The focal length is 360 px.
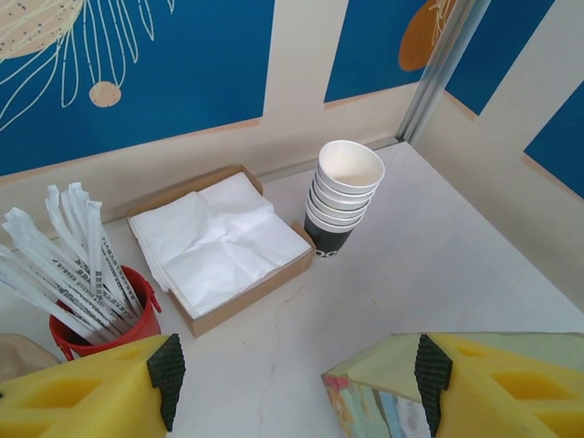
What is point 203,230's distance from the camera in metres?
0.538

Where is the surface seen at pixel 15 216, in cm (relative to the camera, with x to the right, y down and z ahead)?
(-24.7, -0.1, 31.6)

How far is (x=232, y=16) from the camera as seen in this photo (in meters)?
0.450

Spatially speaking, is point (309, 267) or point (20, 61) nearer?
point (20, 61)

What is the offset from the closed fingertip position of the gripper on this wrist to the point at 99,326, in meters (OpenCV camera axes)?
(-0.216, 0.085, 0.302)

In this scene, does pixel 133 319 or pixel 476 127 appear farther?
pixel 476 127

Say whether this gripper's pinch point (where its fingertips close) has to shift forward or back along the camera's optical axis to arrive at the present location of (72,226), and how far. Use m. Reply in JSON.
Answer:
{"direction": "forward", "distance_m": 0.264}

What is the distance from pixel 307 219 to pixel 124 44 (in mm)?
322

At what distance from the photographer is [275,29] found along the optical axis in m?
0.493

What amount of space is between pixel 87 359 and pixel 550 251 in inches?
31.22

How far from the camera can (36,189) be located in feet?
1.591

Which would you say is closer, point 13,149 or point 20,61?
point 20,61

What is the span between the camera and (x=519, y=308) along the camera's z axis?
0.590m

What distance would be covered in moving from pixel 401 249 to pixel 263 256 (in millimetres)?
259

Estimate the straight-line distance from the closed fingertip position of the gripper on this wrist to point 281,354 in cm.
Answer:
42.2

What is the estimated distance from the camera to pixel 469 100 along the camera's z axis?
0.714 meters

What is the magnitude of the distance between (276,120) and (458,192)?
416mm

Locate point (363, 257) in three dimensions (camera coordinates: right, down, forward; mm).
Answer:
(120, 67, 608)

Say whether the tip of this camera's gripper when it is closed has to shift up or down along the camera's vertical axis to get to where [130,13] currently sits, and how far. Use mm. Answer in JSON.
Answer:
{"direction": "up", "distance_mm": 259}

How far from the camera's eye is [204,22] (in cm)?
43.7

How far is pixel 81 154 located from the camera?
0.482 metres

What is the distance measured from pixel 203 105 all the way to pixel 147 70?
0.315 feet

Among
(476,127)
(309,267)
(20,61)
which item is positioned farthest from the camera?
(476,127)

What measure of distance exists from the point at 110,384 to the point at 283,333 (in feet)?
1.508

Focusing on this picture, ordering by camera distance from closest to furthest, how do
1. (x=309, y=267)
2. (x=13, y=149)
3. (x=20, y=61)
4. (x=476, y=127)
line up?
(x=20, y=61), (x=13, y=149), (x=309, y=267), (x=476, y=127)

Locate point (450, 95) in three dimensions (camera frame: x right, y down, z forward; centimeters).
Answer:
(33.1, -25.8, 74.7)

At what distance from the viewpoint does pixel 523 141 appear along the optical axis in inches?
25.57
